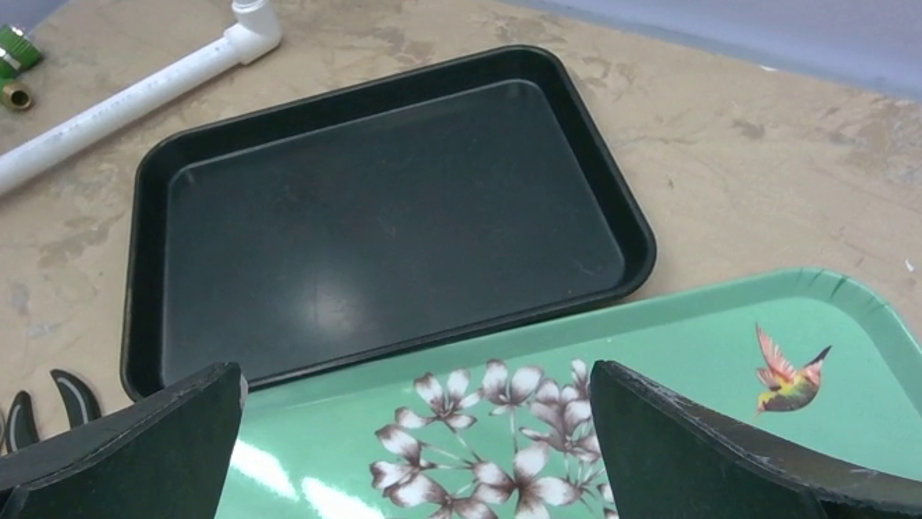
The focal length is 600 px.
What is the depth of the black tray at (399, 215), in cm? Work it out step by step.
Actual size ≈ 34.1 cm
Edges: (128, 276), (614, 162)
Size in the image = √((614 − 128)² + (276 − 162)²) = 499 px
Depth = focal length × actual size / size in the image = 600 × 34.1 / 499 = 41.0 cm
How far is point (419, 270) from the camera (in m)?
0.405
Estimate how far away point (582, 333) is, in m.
0.356
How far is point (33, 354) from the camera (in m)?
0.417
